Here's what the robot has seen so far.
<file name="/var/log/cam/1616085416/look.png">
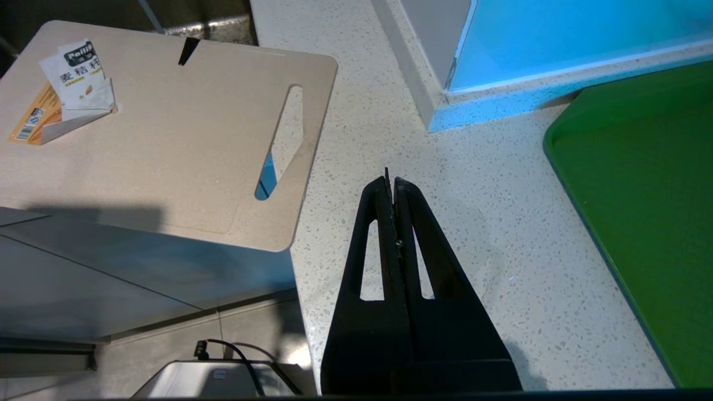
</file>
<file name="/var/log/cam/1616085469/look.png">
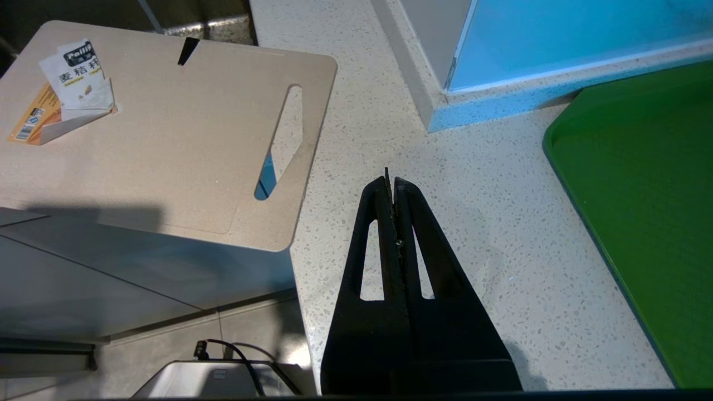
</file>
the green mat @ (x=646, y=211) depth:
0.360 m
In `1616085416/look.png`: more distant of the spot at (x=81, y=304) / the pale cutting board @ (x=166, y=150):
the spot at (x=81, y=304)
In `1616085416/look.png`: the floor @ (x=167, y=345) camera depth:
1.116 m
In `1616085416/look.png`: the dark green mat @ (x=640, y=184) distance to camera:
0.373 m
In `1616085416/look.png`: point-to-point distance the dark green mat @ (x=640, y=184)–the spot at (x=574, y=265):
0.125 m
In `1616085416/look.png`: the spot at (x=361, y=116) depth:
0.401 m
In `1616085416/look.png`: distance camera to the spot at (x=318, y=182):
0.369 m
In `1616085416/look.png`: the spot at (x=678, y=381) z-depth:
0.289 m
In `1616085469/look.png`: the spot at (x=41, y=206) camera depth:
0.349 m
